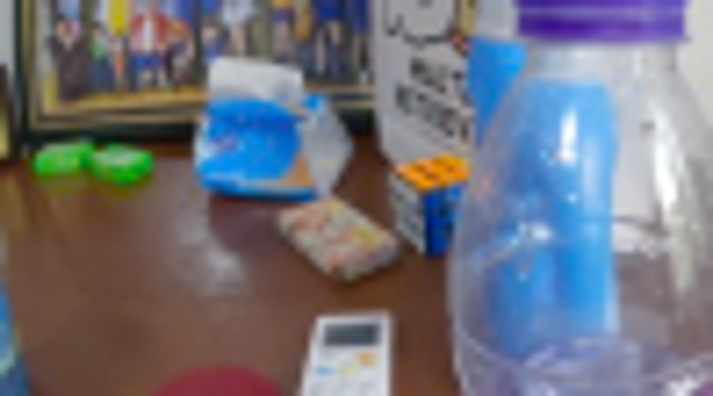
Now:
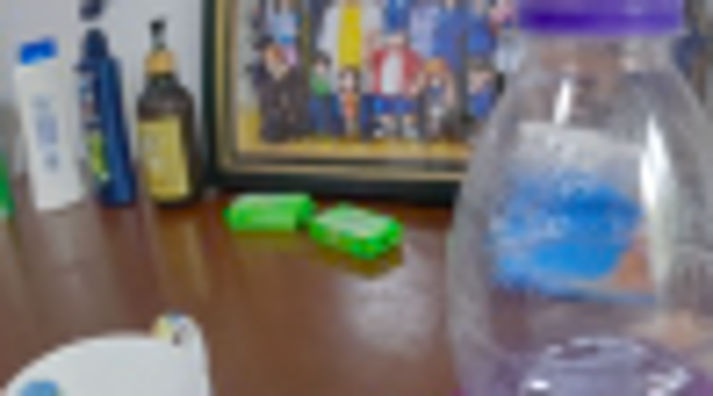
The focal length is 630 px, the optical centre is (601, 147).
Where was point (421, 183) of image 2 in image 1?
[172, 123]
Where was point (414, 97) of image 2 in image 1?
[164, 52]
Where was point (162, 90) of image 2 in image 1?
out of view
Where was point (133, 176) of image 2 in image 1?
out of view
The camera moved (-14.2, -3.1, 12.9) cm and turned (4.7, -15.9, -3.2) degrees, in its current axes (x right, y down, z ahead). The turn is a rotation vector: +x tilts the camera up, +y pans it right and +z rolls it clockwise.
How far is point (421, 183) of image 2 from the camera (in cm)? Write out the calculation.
In image 1: (172, 123)
Lens distortion: too large to triangulate
Depth by eye: about 60.3 cm
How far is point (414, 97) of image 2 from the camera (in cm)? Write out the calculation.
In image 1: (164, 52)
Lens distortion: too large to triangulate
Depth by eye: about 60.8 cm
